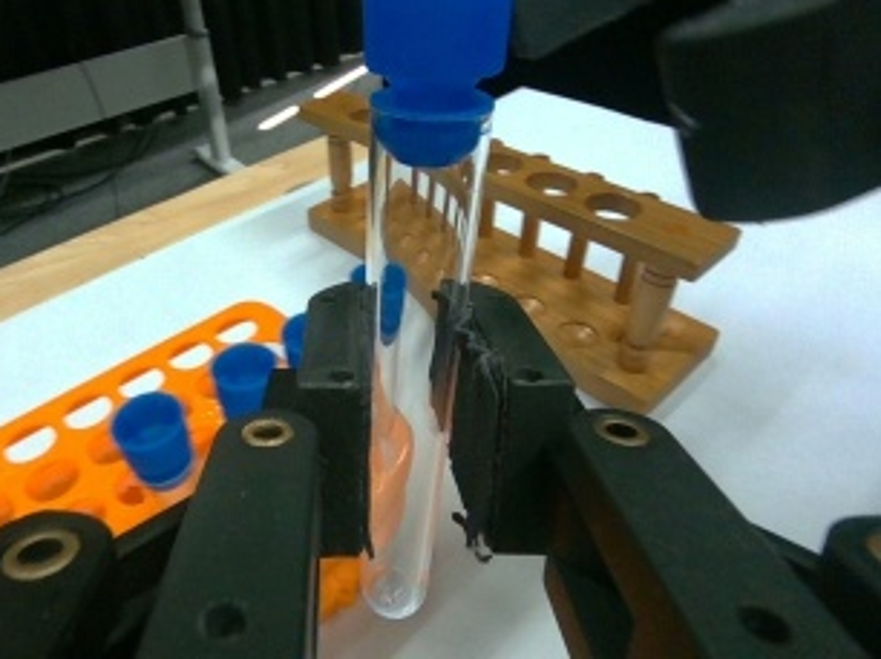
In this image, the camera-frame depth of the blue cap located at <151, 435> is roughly 14 cm.
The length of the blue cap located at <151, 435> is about 2 cm.
